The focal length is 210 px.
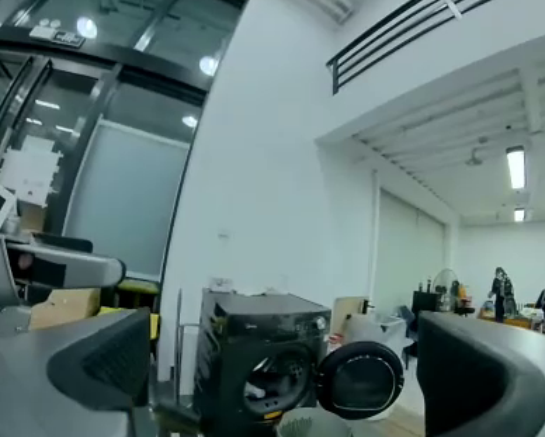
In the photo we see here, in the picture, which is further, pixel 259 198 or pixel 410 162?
pixel 410 162

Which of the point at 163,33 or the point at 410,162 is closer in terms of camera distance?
the point at 163,33

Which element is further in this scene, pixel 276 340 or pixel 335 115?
pixel 335 115

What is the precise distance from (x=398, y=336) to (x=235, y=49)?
11.472 ft

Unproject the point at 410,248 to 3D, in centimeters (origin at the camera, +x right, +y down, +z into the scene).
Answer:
(260.1, 56.8, 353.7)

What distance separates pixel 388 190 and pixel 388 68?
2061 millimetres

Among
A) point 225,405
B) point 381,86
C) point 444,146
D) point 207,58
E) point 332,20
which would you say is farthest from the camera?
point 332,20

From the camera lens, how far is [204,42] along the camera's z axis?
6.067ft

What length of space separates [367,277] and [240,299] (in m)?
2.035

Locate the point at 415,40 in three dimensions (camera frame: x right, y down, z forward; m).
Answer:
(1.299, -1.637, 1.348)

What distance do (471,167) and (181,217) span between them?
149.35 inches

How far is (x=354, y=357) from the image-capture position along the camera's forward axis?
91.8 cm

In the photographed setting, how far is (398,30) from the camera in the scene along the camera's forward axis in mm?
1530

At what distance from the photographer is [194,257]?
1.522 m

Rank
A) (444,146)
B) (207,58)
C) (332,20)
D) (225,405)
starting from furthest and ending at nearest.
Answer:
(332,20) → (444,146) → (207,58) → (225,405)

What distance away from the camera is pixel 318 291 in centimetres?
209.2

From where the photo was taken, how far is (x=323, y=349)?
1.018m

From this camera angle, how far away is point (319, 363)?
0.999m

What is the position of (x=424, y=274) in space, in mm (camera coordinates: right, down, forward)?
(3214, 1208, 3818)

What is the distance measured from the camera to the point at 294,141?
6.815 feet

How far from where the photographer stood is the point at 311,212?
6.953 ft

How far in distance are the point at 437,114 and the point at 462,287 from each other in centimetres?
504.2

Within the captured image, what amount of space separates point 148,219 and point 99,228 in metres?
0.416
